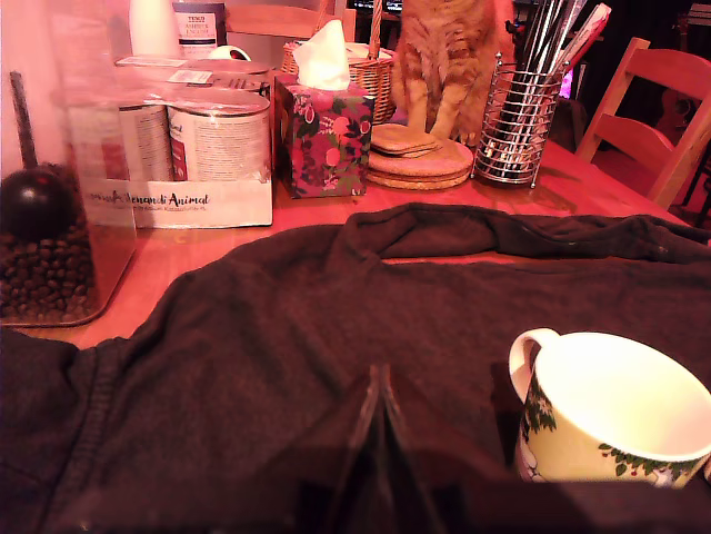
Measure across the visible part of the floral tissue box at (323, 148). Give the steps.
Real span ≈ 12.1 cm
Opposite edges: (323, 90), (323, 195)
Span in pixels = 195 - 90 = 105 px
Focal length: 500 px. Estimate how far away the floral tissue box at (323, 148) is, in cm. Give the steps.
Depth = focal length * real span / span in pixels = 500 * 12.1 / 105 = 57.6 cm
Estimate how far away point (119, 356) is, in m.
0.321
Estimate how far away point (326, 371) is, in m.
0.340
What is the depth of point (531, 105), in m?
0.640
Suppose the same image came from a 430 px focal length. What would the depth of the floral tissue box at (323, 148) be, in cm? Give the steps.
Depth = focal length * real span / span in pixels = 430 * 12.1 / 105 = 49.6 cm
